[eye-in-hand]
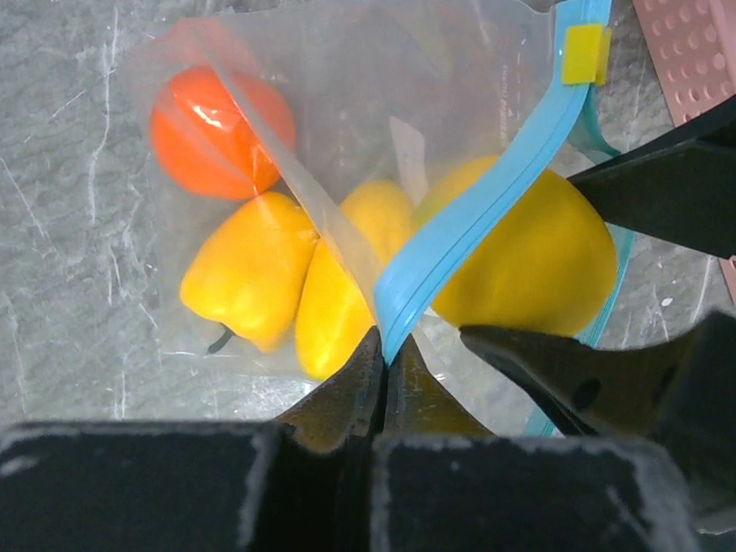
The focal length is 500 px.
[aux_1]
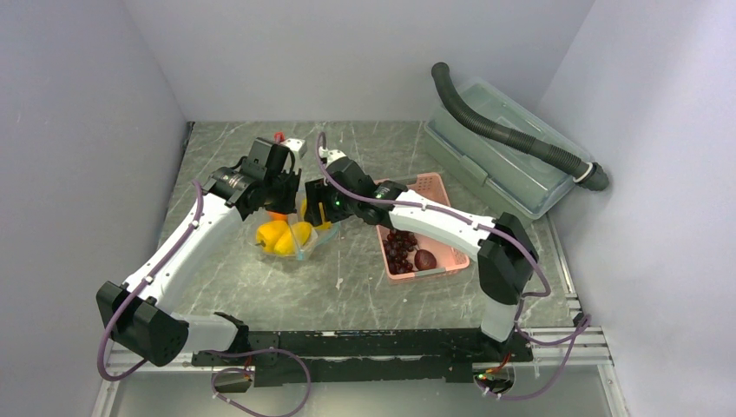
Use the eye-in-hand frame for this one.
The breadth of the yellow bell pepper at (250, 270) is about 2.3 inches.
